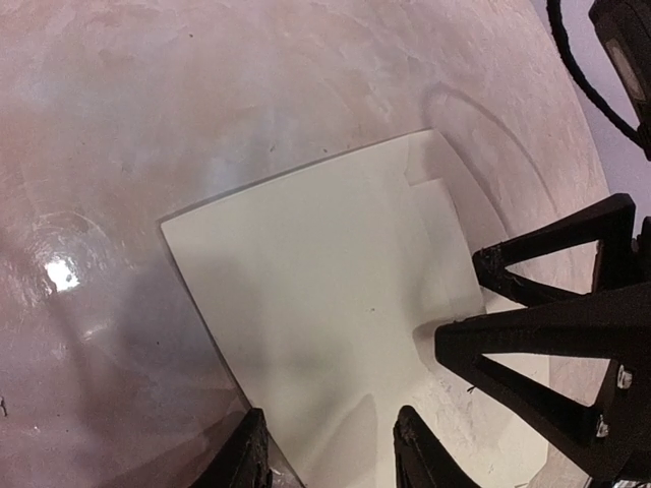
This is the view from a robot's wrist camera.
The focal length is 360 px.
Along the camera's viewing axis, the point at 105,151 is 8.5 centimeters out.
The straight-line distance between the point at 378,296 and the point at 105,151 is 10.1 centimeters.
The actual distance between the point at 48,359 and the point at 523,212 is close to 23.7 centimeters.
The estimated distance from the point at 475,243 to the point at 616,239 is 6.9 centimeters.
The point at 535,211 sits 21.0 centimeters from the camera.
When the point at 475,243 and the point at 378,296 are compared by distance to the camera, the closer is the point at 378,296.
